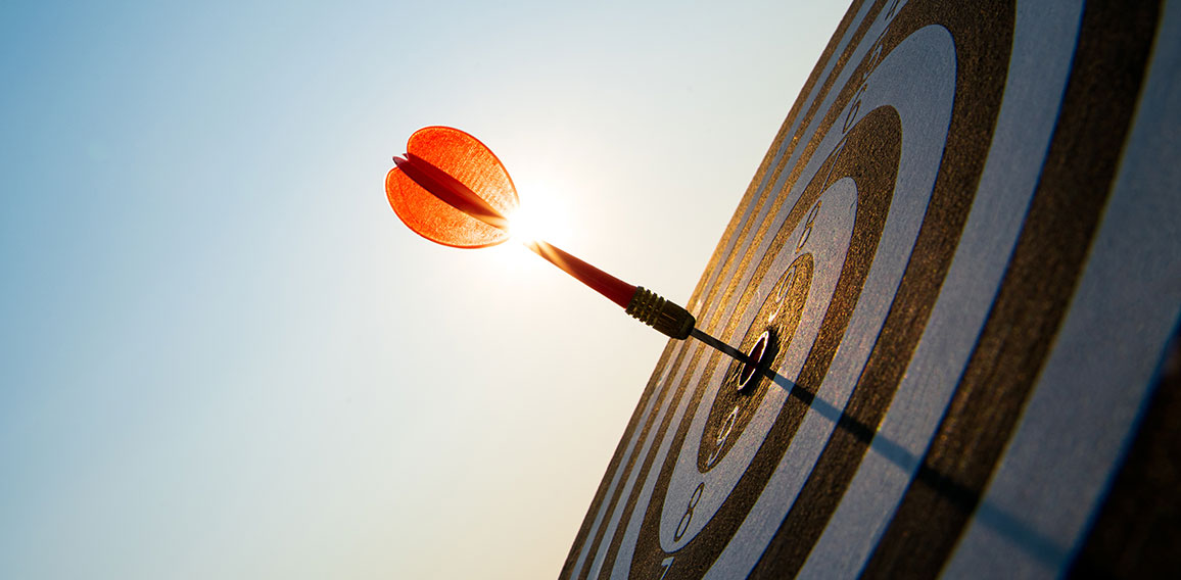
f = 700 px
Can you tell how far the red dart located at (481,211) is from the camera?
18.8 cm
Can you tell how far pixel (1135,442) is from the camera?
8.2 cm
Can you tell how far pixel (435,153) is from the camera?
19.1 cm
Can you tell how far pixel (1135,447) is from the camera?
8.2 cm
Can you tell how far pixel (469,157) is from the camera?
19.3 cm
How far does the red dart located at (481,211) sit from pixel (469,157)?
1.7 cm
Checking: how far is pixel (435,153) from pixel (1135,442)?
16.1 cm
